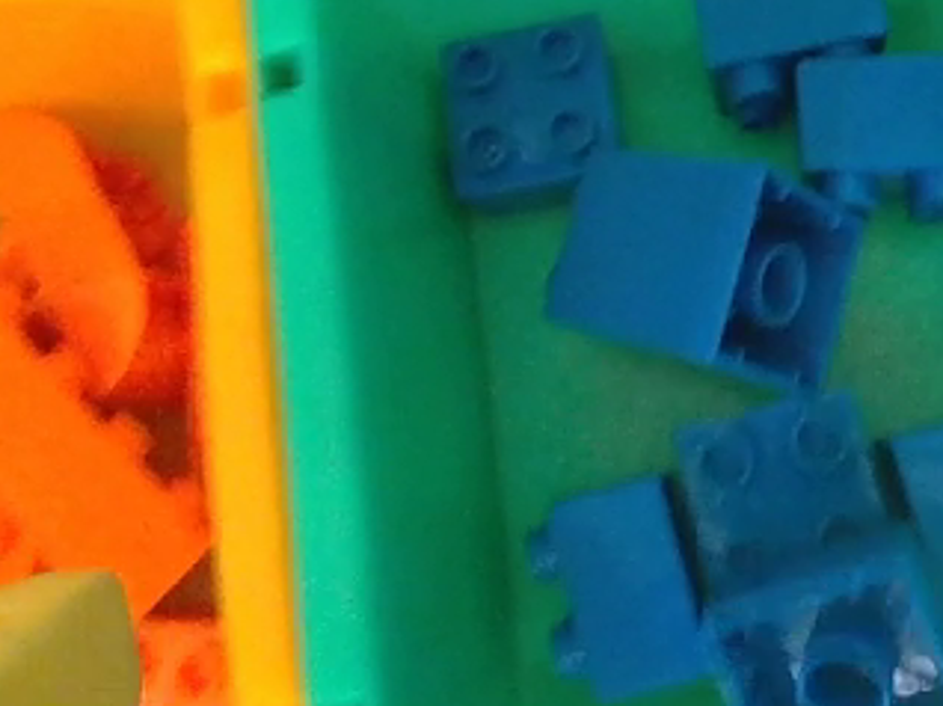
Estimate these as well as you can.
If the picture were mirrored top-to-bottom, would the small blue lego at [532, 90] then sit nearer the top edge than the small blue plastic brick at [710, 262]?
no
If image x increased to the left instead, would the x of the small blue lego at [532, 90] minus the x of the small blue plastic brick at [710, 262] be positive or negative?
positive
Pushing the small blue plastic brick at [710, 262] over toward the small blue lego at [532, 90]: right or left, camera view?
left
